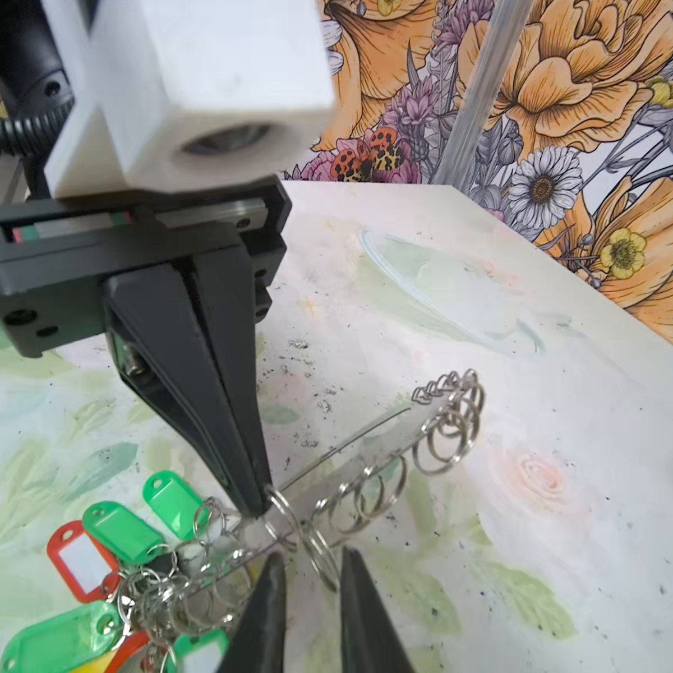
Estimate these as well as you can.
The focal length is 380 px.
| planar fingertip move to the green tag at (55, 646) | 106 mm to the left, 85 mm down |
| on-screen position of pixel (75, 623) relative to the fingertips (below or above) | below |
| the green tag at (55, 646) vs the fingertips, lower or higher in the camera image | lower |
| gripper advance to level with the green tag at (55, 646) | 29 mm |
